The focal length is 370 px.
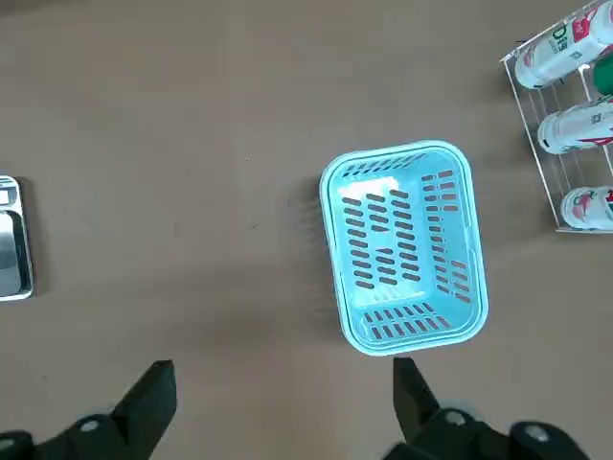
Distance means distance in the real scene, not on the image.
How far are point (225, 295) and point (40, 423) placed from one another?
0.395 metres

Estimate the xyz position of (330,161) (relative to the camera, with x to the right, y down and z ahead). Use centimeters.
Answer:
(3.9, -11.9, 63.2)

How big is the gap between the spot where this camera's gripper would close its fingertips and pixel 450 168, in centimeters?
43.3

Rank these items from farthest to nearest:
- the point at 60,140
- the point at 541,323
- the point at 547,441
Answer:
1. the point at 541,323
2. the point at 60,140
3. the point at 547,441

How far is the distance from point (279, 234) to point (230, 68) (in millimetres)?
290

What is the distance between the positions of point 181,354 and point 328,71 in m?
0.547

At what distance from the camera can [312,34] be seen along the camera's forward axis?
0.619 meters

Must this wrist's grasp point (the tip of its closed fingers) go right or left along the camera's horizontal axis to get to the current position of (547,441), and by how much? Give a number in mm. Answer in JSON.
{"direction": "right", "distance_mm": 65}

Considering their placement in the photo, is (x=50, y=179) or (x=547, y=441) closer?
(x=547, y=441)

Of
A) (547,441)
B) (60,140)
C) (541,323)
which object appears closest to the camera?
(547,441)

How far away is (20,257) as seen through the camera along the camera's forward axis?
0.605m

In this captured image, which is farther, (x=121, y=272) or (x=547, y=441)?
(x=121, y=272)

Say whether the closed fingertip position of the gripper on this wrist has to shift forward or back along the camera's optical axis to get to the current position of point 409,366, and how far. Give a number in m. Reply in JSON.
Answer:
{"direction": "back", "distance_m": 0.027}

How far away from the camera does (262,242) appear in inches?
25.09

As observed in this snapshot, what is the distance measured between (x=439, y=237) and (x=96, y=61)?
2.078ft

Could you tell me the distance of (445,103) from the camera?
24.86 inches

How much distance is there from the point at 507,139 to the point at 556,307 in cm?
31.2

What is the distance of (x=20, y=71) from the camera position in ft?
2.000

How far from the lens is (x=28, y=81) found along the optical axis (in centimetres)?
61.1

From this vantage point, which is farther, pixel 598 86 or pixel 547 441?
pixel 598 86

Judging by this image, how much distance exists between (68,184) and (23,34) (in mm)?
253

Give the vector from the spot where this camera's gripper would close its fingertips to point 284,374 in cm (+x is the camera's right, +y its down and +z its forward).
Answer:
(-3.2, 19.6, 49.6)

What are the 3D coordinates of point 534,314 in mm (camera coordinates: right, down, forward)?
(406, 149, 658)

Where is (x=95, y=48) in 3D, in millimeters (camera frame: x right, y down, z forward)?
(-353, -305, 611)

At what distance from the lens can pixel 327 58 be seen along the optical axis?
62.2 cm

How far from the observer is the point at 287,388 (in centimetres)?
65.3

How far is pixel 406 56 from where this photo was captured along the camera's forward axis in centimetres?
62.5
